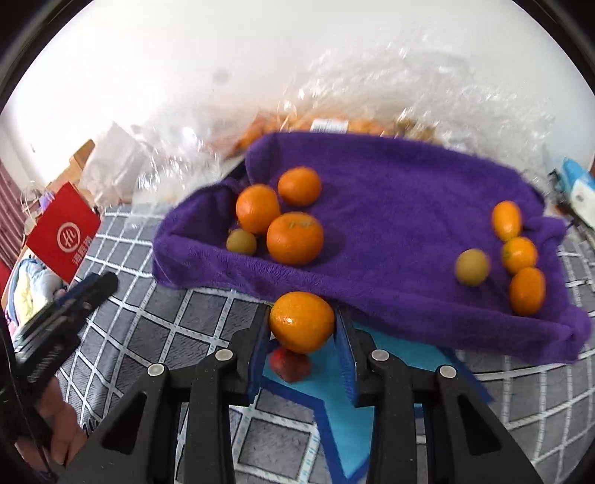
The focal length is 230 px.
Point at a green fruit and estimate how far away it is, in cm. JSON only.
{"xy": [241, 241], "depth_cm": 17.2}
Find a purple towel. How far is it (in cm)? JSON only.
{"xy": [391, 209], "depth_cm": 19.9}
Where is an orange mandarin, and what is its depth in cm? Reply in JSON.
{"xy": [301, 322], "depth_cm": 10.2}
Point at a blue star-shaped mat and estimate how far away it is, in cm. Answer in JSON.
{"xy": [342, 421], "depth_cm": 10.4}
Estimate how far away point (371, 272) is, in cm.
16.1
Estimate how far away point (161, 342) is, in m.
0.149
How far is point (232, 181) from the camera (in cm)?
20.5
